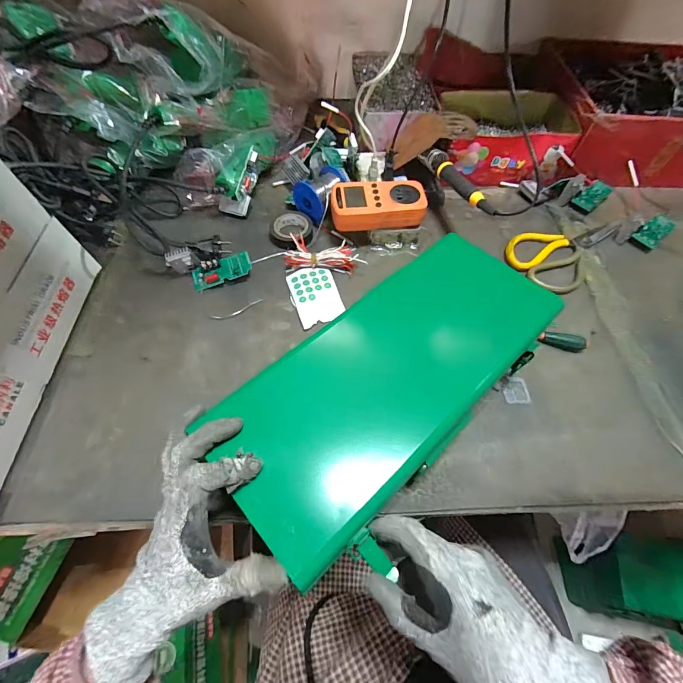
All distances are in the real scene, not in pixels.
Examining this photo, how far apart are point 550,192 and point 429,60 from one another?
30.1cm

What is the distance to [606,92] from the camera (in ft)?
1.923

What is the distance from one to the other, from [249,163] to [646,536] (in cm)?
116.2

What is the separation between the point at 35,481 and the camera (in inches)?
13.59

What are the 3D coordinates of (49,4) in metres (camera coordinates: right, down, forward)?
(-0.352, -0.407, 0.422)

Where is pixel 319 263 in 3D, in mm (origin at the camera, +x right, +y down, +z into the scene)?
(-30, -106, 481)

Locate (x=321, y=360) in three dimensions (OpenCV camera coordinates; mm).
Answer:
(-20, 19, 352)

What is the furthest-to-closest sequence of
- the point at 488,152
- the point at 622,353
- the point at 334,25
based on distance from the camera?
the point at 334,25, the point at 488,152, the point at 622,353

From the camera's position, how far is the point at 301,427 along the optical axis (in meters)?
0.333

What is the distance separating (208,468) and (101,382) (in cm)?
23.3

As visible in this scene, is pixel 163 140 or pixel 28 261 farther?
pixel 163 140

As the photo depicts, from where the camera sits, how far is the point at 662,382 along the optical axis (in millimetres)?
409

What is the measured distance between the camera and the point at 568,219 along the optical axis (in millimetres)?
548

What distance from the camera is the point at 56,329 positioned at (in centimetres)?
40.9

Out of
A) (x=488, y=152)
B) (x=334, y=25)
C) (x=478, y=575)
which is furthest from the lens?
(x=334, y=25)

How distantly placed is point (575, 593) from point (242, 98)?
130.4 centimetres

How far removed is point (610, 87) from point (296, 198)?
1.840ft

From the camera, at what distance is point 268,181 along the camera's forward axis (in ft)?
1.950

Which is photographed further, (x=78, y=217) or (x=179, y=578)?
(x=78, y=217)

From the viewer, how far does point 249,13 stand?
594mm

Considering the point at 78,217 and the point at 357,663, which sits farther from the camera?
the point at 78,217

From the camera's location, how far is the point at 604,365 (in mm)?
422

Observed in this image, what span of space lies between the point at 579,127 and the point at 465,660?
2.196 ft
